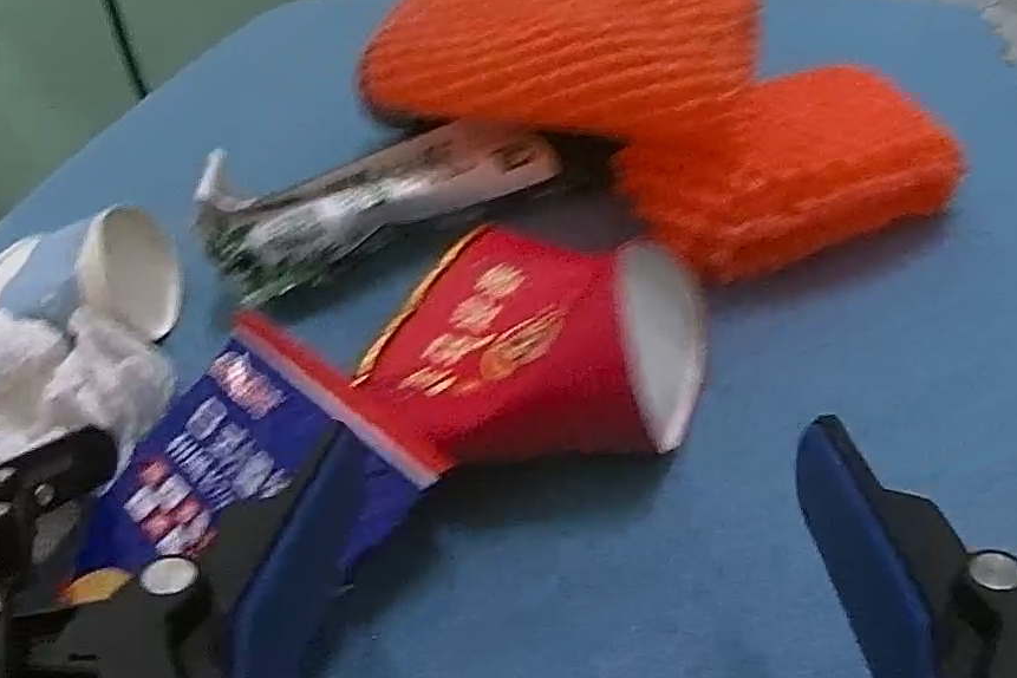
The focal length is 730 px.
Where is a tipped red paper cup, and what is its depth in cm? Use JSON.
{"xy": [543, 353], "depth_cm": 15.8}
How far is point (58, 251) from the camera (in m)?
0.213
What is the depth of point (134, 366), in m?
0.195
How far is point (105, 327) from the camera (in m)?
0.201
